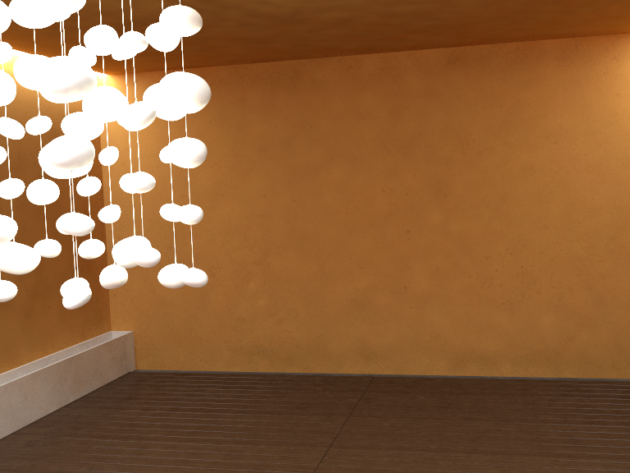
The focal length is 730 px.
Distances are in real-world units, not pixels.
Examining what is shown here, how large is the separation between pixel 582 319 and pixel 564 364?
44 cm

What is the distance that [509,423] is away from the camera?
5312 millimetres

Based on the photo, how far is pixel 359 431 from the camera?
529 centimetres

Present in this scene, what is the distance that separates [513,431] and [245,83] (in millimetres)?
3996

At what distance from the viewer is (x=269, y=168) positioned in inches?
276

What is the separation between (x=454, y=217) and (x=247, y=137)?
2.13 m

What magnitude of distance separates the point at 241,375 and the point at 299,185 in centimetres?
191

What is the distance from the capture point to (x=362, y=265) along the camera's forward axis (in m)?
6.86

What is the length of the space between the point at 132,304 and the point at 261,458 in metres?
3.13

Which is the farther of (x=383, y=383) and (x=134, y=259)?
(x=383, y=383)

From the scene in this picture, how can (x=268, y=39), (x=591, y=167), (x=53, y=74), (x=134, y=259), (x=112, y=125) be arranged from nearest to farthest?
(x=53, y=74)
(x=134, y=259)
(x=268, y=39)
(x=591, y=167)
(x=112, y=125)

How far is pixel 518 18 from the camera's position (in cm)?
543

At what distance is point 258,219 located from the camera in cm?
708

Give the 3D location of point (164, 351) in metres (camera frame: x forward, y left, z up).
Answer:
(7.43, 1.52, -1.16)

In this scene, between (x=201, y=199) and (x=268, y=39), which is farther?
(x=201, y=199)

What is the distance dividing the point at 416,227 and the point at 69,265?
3.25 metres

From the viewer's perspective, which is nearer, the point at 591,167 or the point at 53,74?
the point at 53,74

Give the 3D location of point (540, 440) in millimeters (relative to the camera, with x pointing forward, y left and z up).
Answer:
(4931, -1538, -1386)

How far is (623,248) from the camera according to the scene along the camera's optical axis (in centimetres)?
628

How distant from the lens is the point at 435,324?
265 inches

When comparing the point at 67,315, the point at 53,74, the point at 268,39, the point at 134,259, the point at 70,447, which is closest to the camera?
the point at 53,74

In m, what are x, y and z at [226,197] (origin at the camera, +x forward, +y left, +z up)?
(7.14, 0.86, 0.38)

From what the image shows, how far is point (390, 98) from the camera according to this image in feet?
21.9
